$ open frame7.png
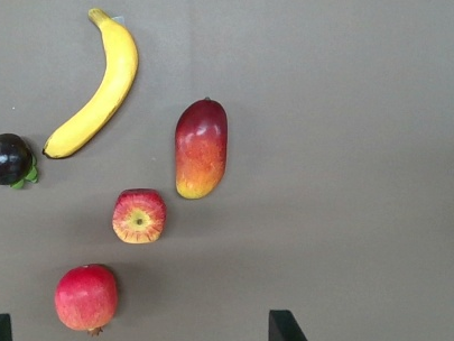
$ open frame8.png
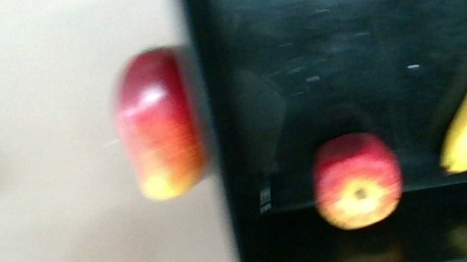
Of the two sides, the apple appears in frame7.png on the left.
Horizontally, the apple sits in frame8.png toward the right.
